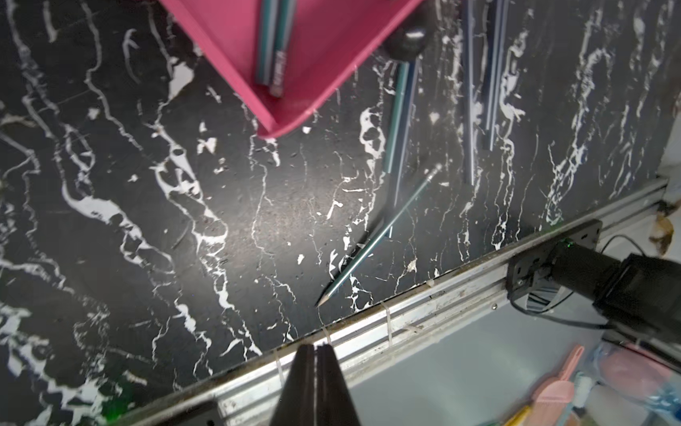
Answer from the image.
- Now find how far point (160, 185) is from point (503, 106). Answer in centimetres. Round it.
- 34 centimetres
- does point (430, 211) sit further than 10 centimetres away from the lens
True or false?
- true
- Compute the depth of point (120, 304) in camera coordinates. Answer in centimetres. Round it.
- 19 centimetres
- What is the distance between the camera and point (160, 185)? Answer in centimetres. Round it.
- 18 centimetres
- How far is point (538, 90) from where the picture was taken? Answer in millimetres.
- 317 millimetres
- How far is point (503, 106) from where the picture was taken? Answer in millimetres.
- 303 millimetres
